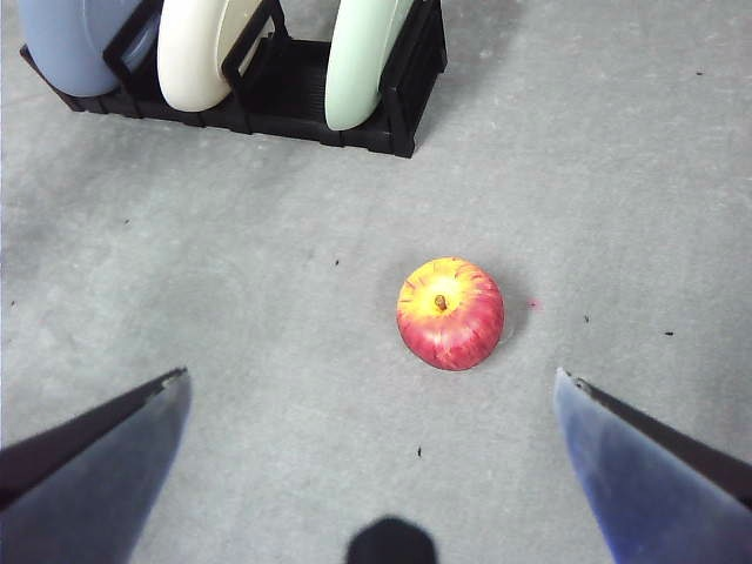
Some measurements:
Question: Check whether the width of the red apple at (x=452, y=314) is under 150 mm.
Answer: Yes

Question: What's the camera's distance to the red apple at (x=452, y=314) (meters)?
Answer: Around 0.33 m

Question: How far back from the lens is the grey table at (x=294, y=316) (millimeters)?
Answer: Around 419 mm

